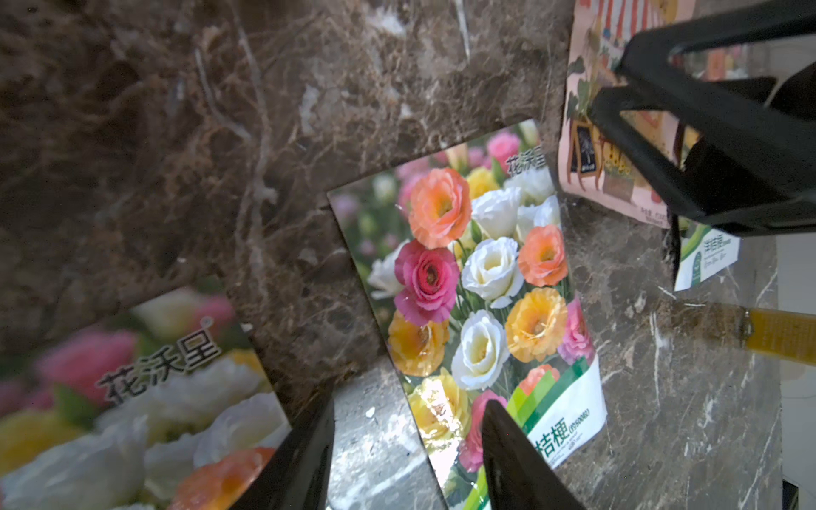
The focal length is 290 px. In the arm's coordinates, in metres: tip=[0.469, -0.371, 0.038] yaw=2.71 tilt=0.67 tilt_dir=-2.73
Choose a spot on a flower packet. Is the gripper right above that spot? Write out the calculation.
Flower packet: pixel (451, 224)
Going straight down, the gripper lands at: (382, 392)
Gap right in the image ~ 0.032 m
Gap up in the image ~ 0.063 m
Image right, in the arm's axes = (cos(yaw), sin(yaw)) = (cos(2.71), sin(2.71)) = (-0.908, 0.418)
Image up, in the arm's axes = (-sin(yaw), cos(yaw)) = (-0.418, -0.908)
Move = gap right * image right + gap up * image up = 0.032 * (-0.908, 0.418) + 0.063 * (-0.418, -0.908) = (-0.055, -0.044) m
Target = tip + move = (0.469, -0.371) + (-0.055, -0.044) = (0.414, -0.415) m
Length of the move = sqrt((-0.055)**2 + (-0.044)**2) = 0.070 m
Lined up (within 0.02 m)? 0.070 >= 0.02, so no
